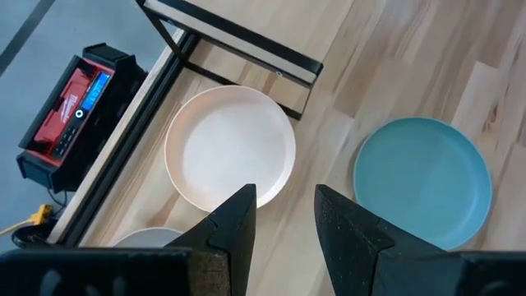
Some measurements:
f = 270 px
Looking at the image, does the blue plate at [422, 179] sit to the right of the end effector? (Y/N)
Y.

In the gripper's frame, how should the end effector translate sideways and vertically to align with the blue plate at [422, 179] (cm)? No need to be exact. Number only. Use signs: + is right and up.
(22, -11)

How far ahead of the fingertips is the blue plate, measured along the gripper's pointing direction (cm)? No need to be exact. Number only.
25

